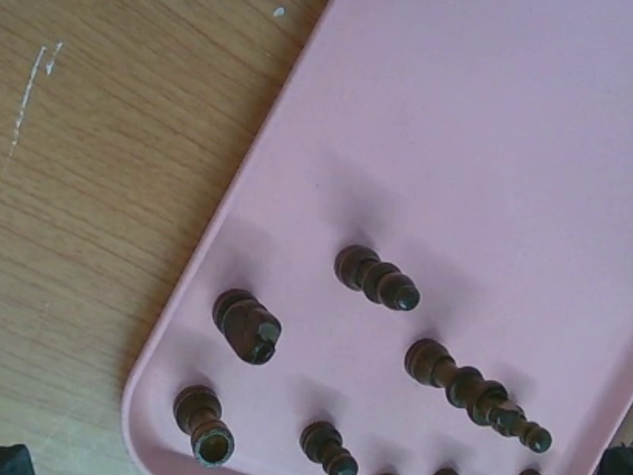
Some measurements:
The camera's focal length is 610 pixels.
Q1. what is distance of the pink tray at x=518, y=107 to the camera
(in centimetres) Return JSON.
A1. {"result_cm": 24.6}

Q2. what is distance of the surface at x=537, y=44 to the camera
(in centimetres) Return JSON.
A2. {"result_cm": 24.4}

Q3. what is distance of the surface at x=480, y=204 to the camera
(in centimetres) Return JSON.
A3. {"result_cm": 24.7}

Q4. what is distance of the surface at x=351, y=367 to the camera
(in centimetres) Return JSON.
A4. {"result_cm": 23.7}

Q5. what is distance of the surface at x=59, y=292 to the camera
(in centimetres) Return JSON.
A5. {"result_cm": 19.4}

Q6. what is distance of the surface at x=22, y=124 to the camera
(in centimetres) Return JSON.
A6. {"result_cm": 18.2}

